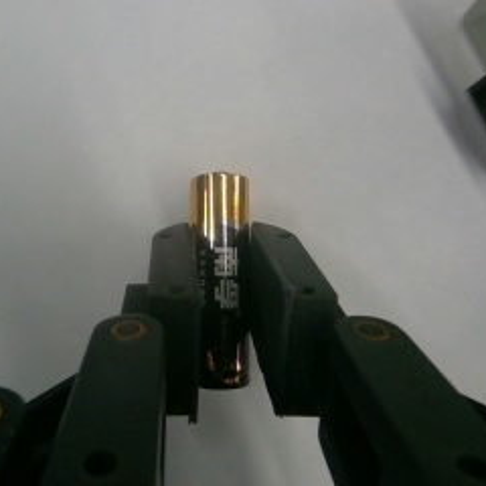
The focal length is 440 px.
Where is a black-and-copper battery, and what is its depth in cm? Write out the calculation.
Location: (219, 187)
Edges: (219, 173), (219, 387)
Apparent span = 387 − 173 = 214 px
True span ≈ 4.5 cm
Depth = focal length × true span / apparent span = 440 × 4.5 / 214 = 9.3 cm
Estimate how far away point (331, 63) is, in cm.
13.9
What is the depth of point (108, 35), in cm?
14.4
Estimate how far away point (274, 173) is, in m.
0.134
